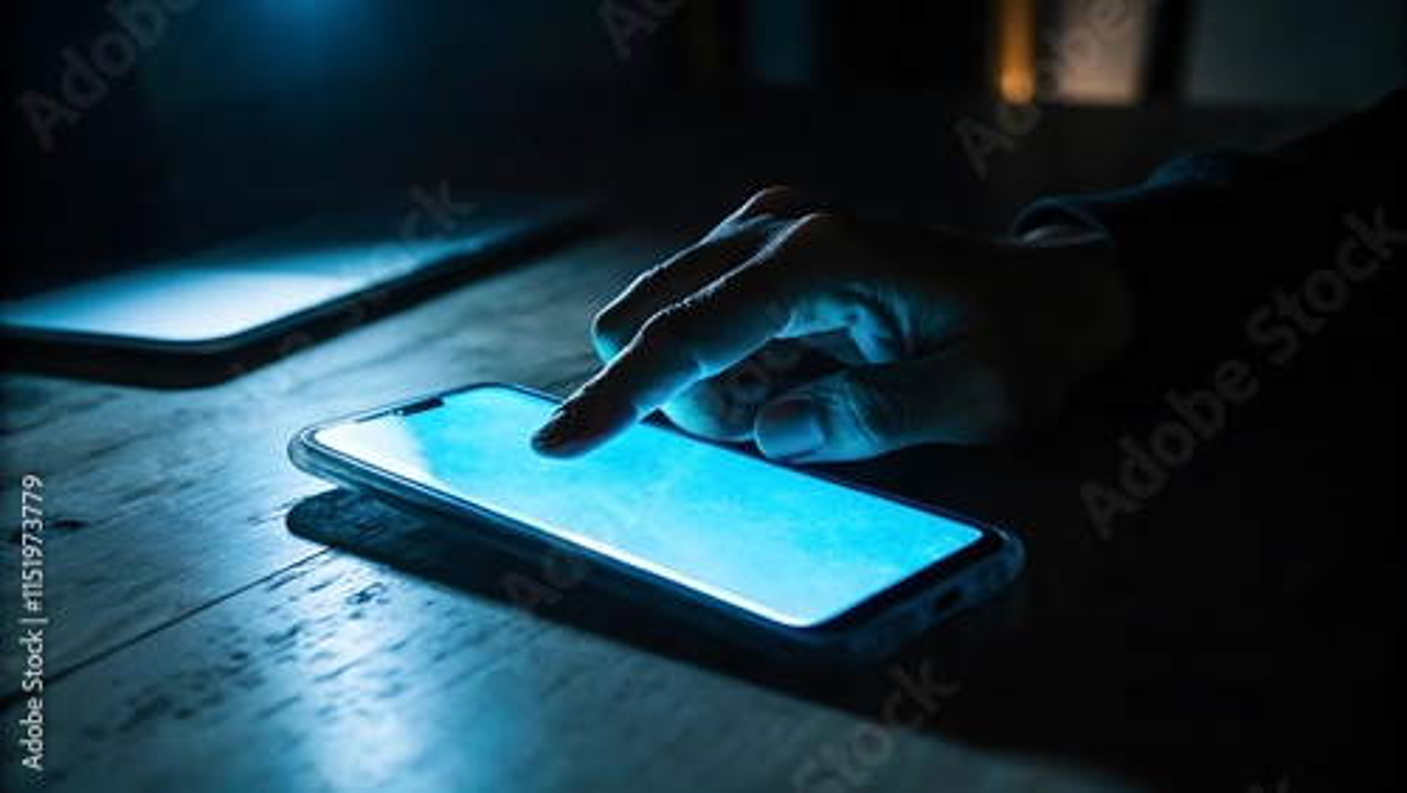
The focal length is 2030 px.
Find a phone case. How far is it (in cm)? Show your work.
Pixel: (688, 603)
Edges: (294, 462), (986, 597)
Size in the image = √((986 − 294)² + (597 − 462)²) = 705 px
True size ≈ 13.8 cm
Depth = focal length × true size / size in the image = 2030 × 13.8 / 705 = 39.7 cm
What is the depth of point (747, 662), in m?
0.387
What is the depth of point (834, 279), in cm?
47.8
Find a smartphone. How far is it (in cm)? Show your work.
Pixel: (673, 524)
Edges: (302, 434), (994, 591)
Size in the image = √((994 − 302)² + (591 − 434)²) = 710 px
True size ≈ 14.7 cm
Depth = focal length × true size / size in the image = 2030 × 14.7 / 710 = 42.0 cm
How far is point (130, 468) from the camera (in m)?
0.489
